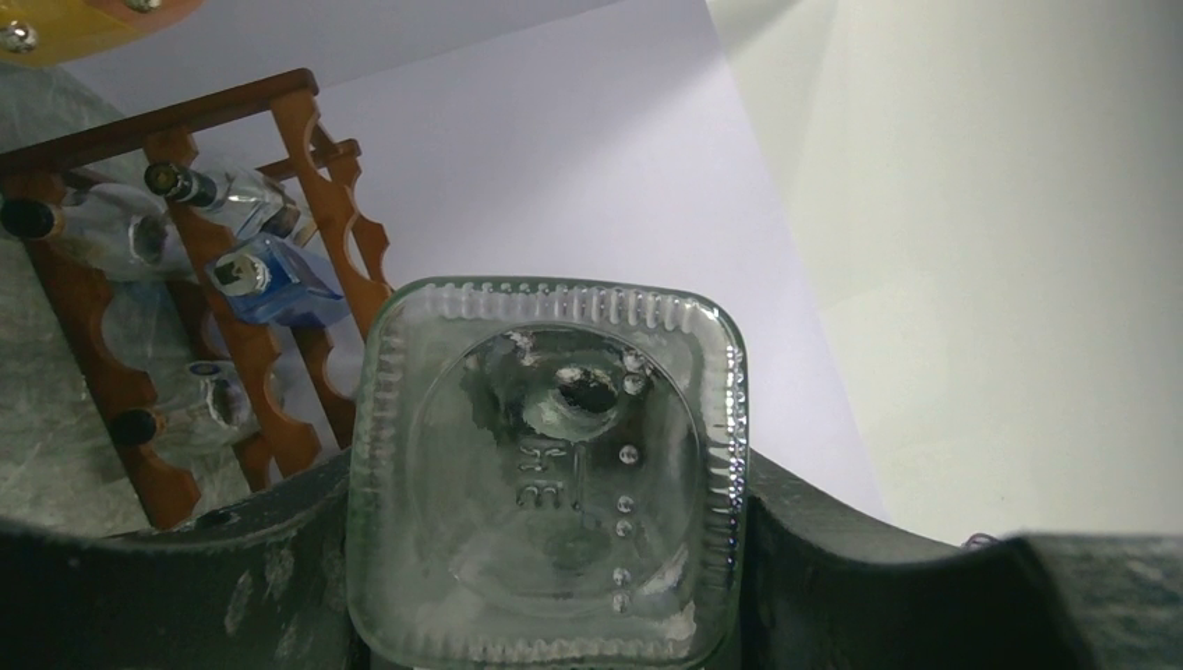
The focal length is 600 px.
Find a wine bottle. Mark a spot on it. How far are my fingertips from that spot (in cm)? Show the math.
Where the fingertips would meet: pixel (565, 409), depth ≈ 14.9 cm
Wine bottle: pixel (109, 226), depth ≈ 53.0 cm
Forward = object depth - fingertip depth = 53.0 - 14.9 = 38.1 cm
Right of the fingertips ≈ -42.2 cm
Down from the fingertips ≈ -11.7 cm
Total distance = sqrt(forward^2 + right^2 + down^2) = sqrt(38.1^2 + (-42.2)^2 + (-11.7)^2) = 58.0 cm
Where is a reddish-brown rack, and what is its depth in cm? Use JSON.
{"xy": [42, 168], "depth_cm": 49.9}
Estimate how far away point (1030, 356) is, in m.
1.018
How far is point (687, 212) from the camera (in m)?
0.961
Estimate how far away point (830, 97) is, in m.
1.011
